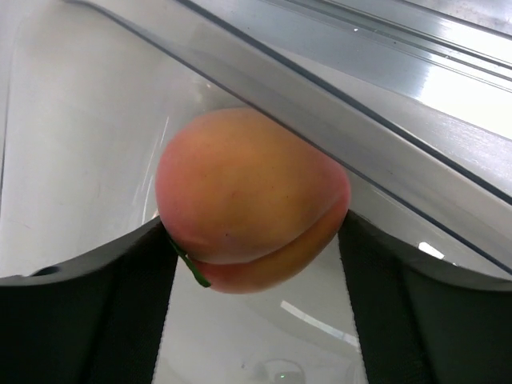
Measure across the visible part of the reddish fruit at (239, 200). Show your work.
Physical size ≈ 6.5 cm
Edges: (184, 248), (307, 143)
Size in pixels = √((307 − 184)² + (248 − 143)²) = 162 px
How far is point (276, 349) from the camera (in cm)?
21.7
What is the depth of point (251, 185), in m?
0.11
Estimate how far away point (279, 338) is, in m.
0.21
